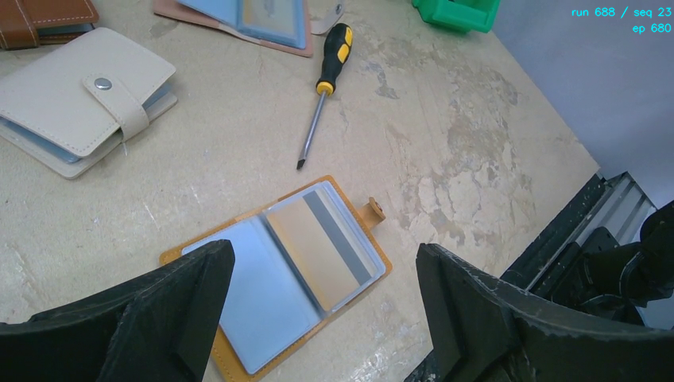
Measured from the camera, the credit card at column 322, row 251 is 27 centimetres away.
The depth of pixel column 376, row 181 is 35 centimetres.
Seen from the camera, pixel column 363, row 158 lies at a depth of 35 centimetres.
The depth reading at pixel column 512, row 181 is 45 centimetres.
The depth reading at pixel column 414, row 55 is 48 centimetres.
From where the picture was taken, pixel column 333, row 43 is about 37 centimetres away.
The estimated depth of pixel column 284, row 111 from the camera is 33 centimetres.
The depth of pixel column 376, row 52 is 44 centimetres.
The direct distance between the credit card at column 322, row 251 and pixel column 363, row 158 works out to 12 centimetres.
